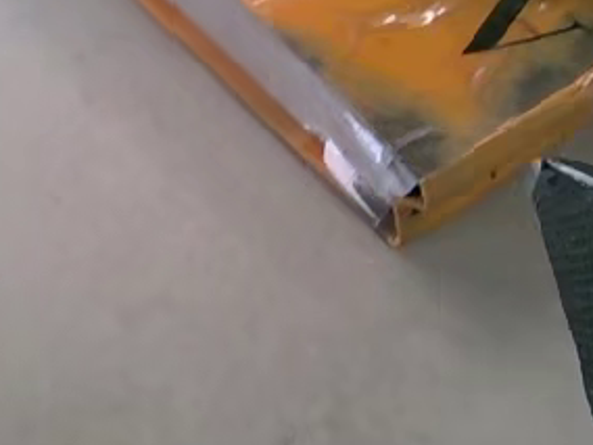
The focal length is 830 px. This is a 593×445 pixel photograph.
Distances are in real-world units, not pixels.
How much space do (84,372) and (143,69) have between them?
8.2 centimetres

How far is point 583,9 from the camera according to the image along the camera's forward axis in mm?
194

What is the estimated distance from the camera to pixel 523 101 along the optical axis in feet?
0.572

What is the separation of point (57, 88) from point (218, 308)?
7.0 centimetres

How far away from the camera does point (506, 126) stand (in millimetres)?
170

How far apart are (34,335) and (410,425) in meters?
0.071

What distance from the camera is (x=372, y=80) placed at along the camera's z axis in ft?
0.562

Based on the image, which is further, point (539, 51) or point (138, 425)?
point (539, 51)

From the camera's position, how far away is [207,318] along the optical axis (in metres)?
0.162

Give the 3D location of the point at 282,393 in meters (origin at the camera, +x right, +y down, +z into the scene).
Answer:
(-0.003, 0.031, 0.155)

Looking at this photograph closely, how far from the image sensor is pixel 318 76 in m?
0.171

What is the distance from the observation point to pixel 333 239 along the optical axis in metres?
0.177

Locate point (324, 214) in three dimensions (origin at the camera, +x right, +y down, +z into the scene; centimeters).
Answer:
(0.6, -0.2, 18.0)

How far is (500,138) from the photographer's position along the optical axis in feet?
0.559

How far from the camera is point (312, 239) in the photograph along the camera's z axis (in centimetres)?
17.6

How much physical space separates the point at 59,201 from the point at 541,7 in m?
0.116

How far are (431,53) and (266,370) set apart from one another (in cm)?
7.5

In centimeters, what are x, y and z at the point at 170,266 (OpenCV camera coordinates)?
(-2.6, 0.9, 16.7)

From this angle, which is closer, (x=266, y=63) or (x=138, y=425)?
(x=138, y=425)

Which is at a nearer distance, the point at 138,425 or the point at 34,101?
the point at 138,425

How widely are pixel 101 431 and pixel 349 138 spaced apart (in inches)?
2.94
